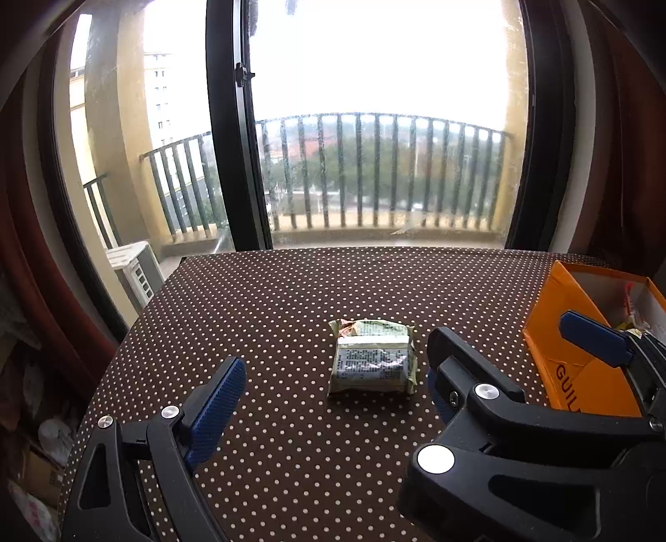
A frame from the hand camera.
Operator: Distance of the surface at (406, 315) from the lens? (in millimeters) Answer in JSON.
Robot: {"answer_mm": 310}
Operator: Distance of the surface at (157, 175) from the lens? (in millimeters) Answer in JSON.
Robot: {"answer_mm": 1657}
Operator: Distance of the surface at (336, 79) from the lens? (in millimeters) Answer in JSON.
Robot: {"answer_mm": 418}
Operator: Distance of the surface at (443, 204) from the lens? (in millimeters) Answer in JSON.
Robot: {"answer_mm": 600}
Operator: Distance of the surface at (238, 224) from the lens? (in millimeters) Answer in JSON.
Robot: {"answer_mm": 550}
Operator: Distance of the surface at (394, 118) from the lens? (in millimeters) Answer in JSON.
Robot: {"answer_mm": 473}
